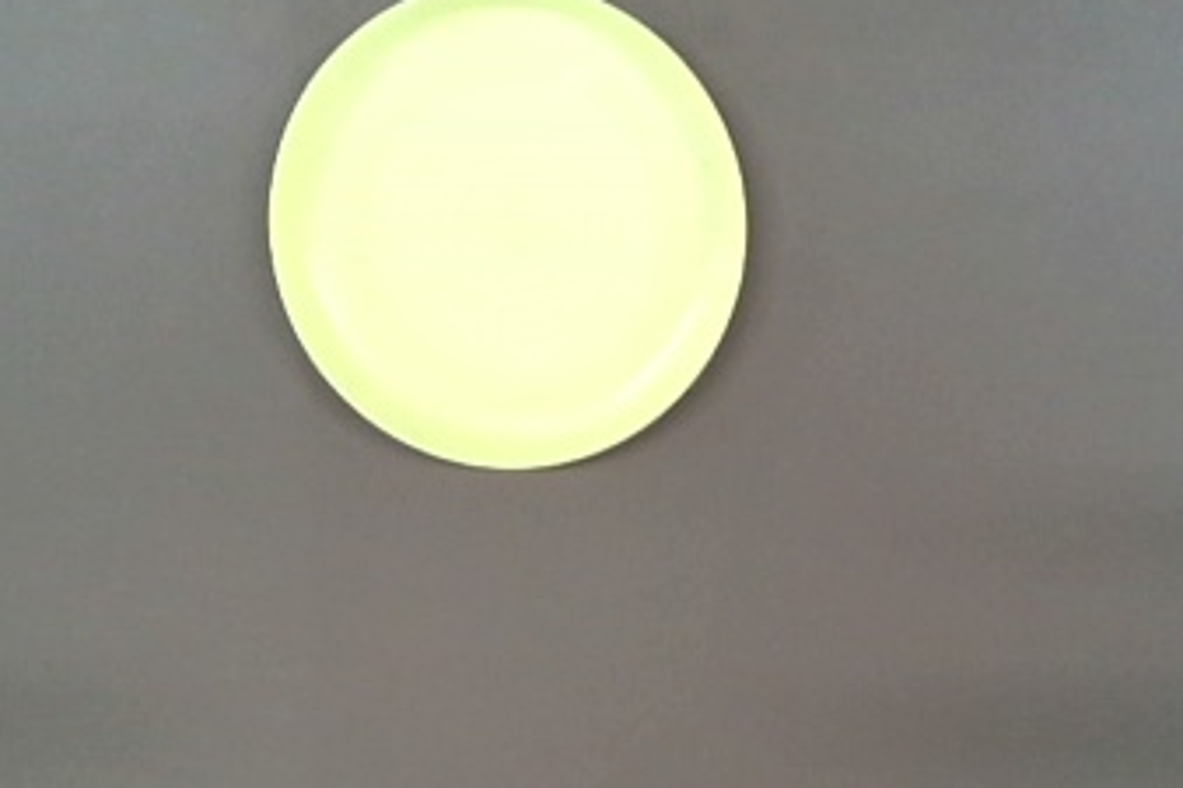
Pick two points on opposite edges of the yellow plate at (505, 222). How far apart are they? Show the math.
True size ~ 18.9 cm
Opposite edges: (267, 225), (747, 225)
Apparent size = 747 - 267 = 480 px
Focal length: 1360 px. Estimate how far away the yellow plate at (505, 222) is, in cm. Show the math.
Distance from the camera = focal length * true size / apparent size = 1360 * 18.9 / 480 = 53.5 cm
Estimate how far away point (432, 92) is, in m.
0.526
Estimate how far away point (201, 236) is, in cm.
54.6
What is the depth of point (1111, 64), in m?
0.528
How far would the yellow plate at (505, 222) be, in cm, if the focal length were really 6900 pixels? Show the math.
Distance from the camera = focal length * true size / apparent size = 6900 * 18.9 / 480 = 271.7 cm
